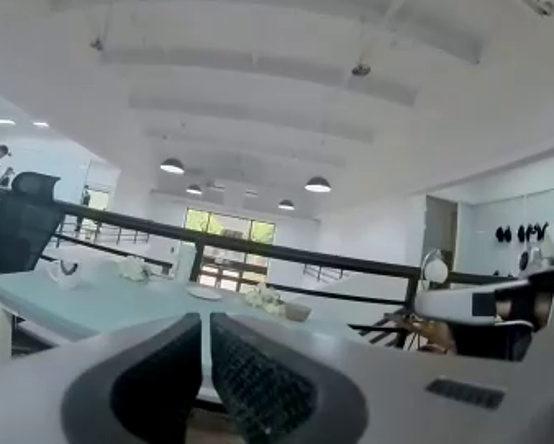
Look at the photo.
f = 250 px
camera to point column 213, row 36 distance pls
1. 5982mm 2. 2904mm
2. 2904mm
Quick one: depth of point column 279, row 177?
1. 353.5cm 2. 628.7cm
2. 628.7cm
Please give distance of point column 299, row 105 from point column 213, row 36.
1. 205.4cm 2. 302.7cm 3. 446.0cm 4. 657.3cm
1. 205.4cm
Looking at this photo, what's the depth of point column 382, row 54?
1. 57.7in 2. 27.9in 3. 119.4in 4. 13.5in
3. 119.4in
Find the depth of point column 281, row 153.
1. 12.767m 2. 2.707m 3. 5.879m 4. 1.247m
3. 5.879m
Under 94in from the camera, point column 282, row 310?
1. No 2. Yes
2. Yes
